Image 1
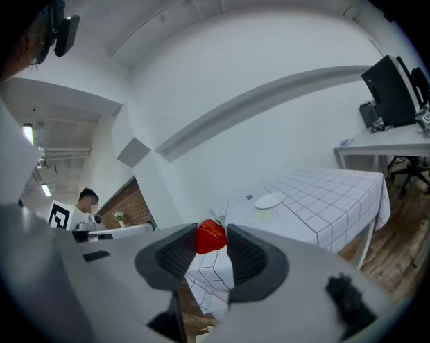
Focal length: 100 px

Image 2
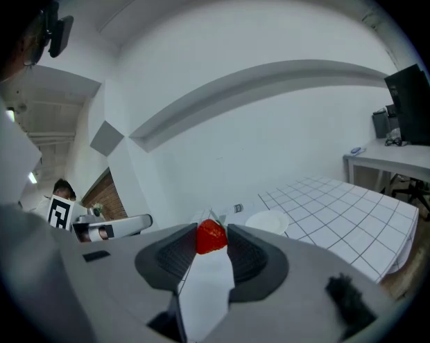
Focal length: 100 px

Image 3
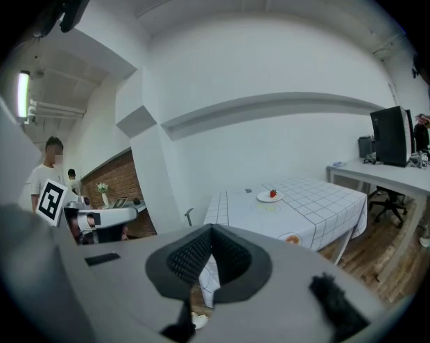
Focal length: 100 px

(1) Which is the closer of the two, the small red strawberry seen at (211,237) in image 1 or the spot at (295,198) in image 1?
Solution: the small red strawberry seen at (211,237) in image 1
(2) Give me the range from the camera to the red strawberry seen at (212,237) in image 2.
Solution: 10 cm
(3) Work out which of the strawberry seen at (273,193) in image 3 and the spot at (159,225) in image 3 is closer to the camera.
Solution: the strawberry seen at (273,193) in image 3
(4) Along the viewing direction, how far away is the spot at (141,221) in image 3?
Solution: 121 cm
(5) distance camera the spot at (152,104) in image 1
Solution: 82 cm
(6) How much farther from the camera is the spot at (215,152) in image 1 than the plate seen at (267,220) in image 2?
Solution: 53 cm
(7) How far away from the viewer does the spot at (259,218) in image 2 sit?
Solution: 37 cm
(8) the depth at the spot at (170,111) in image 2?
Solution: 61 cm
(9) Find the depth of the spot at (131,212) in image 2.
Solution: 73 cm
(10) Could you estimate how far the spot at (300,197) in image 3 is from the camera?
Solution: 45 cm
